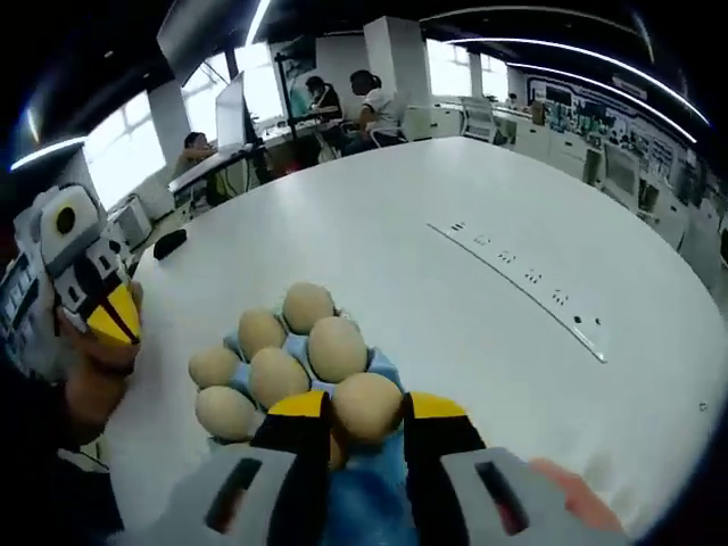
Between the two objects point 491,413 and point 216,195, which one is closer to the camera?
point 491,413

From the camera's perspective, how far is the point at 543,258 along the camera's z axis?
0.812 ft

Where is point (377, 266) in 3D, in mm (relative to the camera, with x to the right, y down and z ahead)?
(11, -18, 273)

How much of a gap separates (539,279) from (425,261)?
0.460ft

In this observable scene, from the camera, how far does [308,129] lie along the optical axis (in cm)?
165.0

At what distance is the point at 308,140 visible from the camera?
67.74 inches

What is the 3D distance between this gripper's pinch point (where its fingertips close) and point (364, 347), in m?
0.033

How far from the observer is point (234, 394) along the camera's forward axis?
13.3 cm

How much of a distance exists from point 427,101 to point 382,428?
4.572 meters

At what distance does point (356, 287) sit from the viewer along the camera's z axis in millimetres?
254

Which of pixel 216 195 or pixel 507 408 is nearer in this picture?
pixel 507 408

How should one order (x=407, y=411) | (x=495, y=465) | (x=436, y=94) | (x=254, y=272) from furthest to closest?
1. (x=436, y=94)
2. (x=254, y=272)
3. (x=407, y=411)
4. (x=495, y=465)

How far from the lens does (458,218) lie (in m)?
0.327

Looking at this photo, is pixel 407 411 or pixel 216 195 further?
pixel 216 195

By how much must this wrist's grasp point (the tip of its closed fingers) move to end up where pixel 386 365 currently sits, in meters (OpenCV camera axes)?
(0.001, -0.002, 0.021)

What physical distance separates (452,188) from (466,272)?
236 mm

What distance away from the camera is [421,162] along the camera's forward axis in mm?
540

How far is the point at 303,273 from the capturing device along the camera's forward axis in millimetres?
282

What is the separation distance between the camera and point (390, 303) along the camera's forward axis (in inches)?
9.14

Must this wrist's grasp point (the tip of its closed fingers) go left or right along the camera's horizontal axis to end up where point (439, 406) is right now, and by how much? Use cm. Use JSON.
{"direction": "right", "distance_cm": 2.1}

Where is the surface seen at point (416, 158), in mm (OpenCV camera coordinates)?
(130, -328, 565)

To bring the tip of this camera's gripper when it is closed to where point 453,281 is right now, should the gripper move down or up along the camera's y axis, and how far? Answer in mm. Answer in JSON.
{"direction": "up", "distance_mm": 56}

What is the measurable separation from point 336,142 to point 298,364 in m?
2.242

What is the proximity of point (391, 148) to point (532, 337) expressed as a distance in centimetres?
69.2

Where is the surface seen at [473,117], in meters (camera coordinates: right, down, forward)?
(1.194, -1.855, 2.032)

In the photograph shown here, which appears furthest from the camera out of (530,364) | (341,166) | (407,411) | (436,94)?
(436,94)

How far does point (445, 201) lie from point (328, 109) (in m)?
1.937
